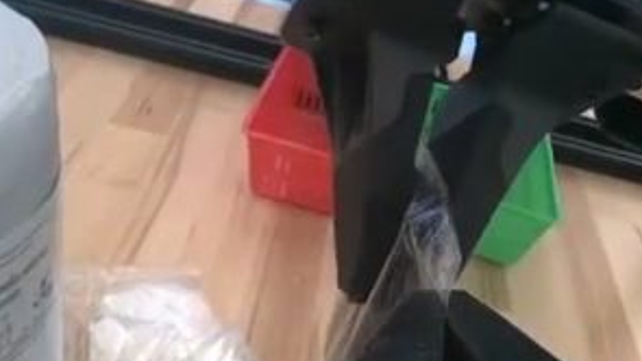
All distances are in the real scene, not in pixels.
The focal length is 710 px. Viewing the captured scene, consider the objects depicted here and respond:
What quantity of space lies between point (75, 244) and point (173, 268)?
0.059 metres

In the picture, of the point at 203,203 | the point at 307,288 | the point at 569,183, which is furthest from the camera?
the point at 569,183

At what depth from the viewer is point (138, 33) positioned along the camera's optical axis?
25.12 inches

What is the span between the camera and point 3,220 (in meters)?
0.169

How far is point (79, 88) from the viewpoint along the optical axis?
1.888 feet

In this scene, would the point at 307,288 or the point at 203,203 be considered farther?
the point at 203,203

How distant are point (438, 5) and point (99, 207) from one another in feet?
1.194

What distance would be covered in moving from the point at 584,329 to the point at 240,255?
23.7 cm

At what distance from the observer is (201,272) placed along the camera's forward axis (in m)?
0.437

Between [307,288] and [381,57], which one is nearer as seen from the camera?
[381,57]

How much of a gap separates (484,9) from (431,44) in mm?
28

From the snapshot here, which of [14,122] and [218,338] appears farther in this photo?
[218,338]

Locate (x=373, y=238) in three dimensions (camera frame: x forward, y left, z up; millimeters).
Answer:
(147, -11, -12)

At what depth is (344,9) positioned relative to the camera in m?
0.156

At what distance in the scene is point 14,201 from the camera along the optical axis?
0.171m

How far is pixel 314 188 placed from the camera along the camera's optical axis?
49.2 centimetres

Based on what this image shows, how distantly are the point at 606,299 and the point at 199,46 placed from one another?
40.1 centimetres

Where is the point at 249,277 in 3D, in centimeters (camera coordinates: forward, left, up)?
(44.2, 4.3, -6.0)

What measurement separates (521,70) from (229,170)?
0.389 m

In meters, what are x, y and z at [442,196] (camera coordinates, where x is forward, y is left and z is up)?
(0.139, -0.024, -0.003)

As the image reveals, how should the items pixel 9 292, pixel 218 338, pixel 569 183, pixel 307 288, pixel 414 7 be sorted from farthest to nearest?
1. pixel 569 183
2. pixel 307 288
3. pixel 218 338
4. pixel 9 292
5. pixel 414 7

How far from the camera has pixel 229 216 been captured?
485mm

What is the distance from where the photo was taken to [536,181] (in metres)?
0.530
